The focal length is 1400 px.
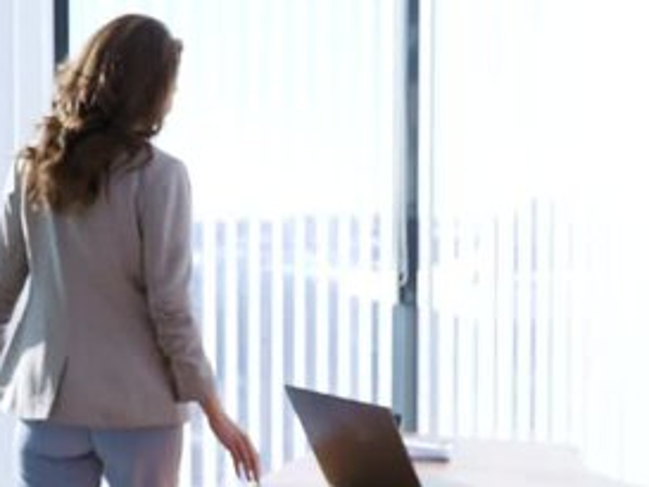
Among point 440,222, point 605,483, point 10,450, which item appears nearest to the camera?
point 605,483

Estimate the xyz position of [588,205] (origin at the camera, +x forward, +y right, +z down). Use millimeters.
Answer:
(4597, 848, -121)

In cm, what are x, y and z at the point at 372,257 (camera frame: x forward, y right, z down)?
(414, 14, 4)

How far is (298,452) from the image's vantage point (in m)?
4.03

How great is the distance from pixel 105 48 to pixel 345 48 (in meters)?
1.37

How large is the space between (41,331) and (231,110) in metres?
1.22

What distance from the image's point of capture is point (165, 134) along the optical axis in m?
3.80

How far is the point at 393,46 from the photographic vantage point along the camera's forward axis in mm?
4156

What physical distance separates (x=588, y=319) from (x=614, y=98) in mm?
719

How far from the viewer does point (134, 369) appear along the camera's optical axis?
9.19ft

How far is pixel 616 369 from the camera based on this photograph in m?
4.70

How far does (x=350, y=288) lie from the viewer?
161 inches

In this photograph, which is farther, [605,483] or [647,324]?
[647,324]

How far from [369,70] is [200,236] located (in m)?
0.73

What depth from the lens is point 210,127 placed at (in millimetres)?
3847

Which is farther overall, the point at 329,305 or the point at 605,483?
the point at 329,305

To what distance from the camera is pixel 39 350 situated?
2.82m

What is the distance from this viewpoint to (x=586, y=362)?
462cm

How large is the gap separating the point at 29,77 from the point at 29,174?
0.87m

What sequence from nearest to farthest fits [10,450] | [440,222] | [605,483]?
1. [605,483]
2. [10,450]
3. [440,222]

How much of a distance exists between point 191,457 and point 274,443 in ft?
0.87

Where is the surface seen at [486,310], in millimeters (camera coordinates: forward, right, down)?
(4381, 499, 207)

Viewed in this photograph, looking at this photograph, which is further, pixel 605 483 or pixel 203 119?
pixel 203 119
